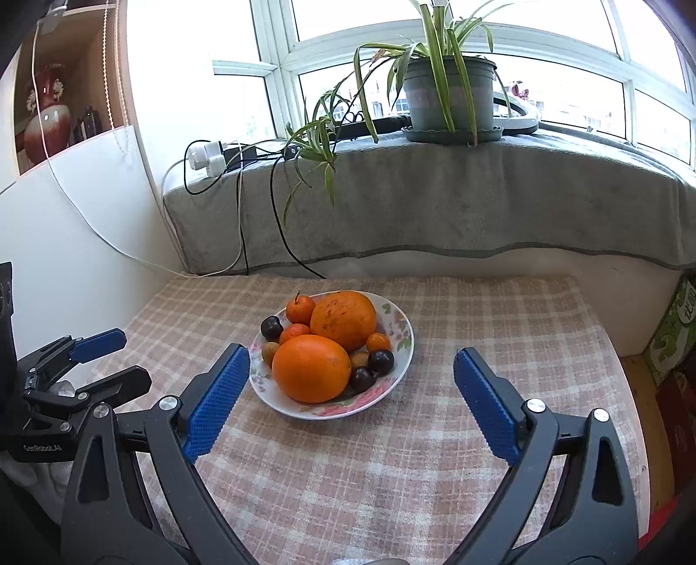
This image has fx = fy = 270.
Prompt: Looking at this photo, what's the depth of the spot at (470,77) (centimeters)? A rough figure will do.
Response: ~24 cm

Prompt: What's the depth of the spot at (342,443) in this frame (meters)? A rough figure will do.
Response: ~0.20 m

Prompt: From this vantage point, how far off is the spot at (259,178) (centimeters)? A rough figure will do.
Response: ~40 cm

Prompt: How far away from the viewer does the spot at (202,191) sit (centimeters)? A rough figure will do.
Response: ~42 cm

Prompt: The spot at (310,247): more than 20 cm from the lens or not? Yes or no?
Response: yes

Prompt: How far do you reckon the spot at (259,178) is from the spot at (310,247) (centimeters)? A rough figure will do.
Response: ~14 cm

